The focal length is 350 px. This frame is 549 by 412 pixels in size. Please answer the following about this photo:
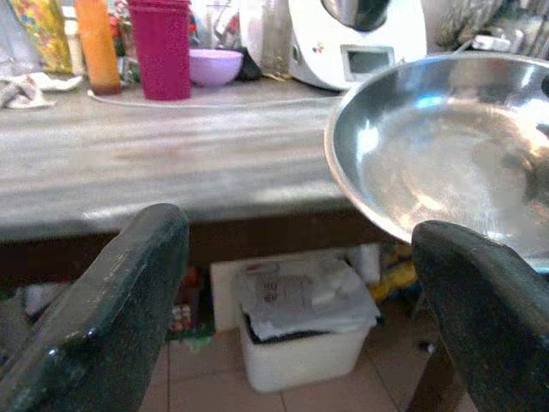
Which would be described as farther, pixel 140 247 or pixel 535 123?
pixel 535 123

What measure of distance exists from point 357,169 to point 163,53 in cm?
47.5

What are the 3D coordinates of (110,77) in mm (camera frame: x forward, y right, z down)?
(606, -291, -221)

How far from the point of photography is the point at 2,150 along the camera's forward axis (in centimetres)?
38.0

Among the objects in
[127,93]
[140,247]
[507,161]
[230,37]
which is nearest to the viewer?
[140,247]

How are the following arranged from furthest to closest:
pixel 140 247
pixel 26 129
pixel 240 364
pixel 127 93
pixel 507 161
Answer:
pixel 240 364 → pixel 127 93 → pixel 26 129 → pixel 507 161 → pixel 140 247

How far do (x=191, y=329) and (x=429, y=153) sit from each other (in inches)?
37.29

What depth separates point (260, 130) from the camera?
1.571 feet

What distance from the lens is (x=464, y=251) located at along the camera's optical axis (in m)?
0.078

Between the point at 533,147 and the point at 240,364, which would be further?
the point at 240,364

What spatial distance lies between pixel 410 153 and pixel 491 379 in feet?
0.560

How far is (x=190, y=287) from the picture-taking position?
933 millimetres

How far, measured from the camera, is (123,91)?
64.0 cm

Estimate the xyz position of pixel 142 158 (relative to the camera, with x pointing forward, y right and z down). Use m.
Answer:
(0.377, -0.145, -0.049)

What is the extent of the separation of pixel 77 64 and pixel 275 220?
0.616 meters

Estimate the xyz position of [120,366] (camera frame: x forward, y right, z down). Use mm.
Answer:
(62, -28, 29)

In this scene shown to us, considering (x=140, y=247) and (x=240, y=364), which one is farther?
(x=240, y=364)

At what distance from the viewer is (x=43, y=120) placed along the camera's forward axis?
1.584ft

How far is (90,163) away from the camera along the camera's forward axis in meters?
0.361

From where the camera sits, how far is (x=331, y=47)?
0.678 metres

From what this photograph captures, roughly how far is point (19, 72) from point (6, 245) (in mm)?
567

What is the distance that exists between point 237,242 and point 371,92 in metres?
0.175

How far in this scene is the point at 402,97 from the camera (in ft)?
0.758
